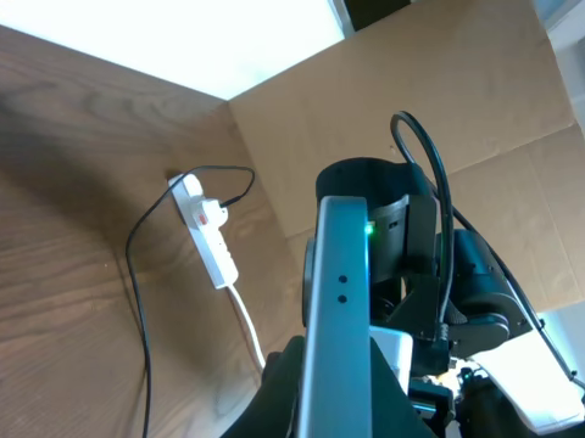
Q: Can you tell me whether the spot at x=61, y=88 or the spot at x=494, y=355 is closer to the camera?
[A] the spot at x=494, y=355
[B] the spot at x=61, y=88
A: A
Q: Can you tell me whether the spot at x=299, y=156 or the spot at x=101, y=237 is closer to the camera?
[A] the spot at x=299, y=156
[B] the spot at x=101, y=237
A: B
Q: Can you tell me whether the spot at x=535, y=259 or the spot at x=155, y=382 is closer to the camera?
[A] the spot at x=155, y=382
[B] the spot at x=535, y=259
A: A
Q: How far is the spot at x=557, y=195 from where the picture was taken?
[A] 141 centimetres
[B] 34 centimetres
[C] 55 centimetres
[D] 88 centimetres
A: D
Q: I'm wondering how far the spot at x=535, y=259 is from the spot at x=557, y=195.
[A] 11 centimetres
[B] 16 centimetres
A: B
